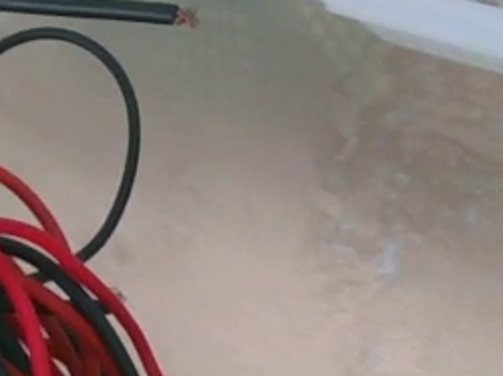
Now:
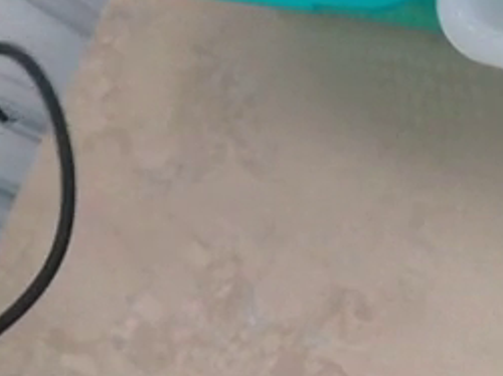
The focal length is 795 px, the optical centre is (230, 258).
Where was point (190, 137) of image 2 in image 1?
out of view
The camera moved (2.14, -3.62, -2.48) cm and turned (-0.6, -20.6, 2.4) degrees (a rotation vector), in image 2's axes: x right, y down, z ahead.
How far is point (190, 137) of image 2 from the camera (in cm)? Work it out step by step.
Same point in image 1: out of view, so can't triangulate
Estimated depth: about 58.4 cm
